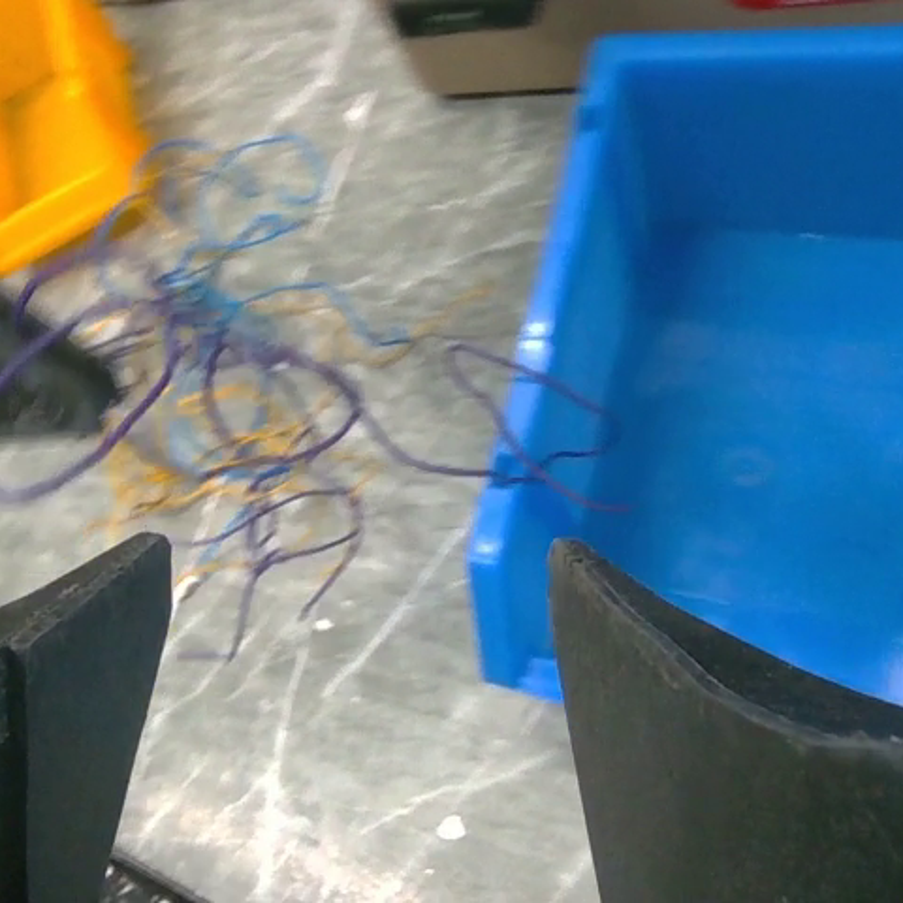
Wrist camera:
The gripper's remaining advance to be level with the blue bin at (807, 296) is 19.8 cm.
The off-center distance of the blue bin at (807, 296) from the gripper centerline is 18.9 cm right.
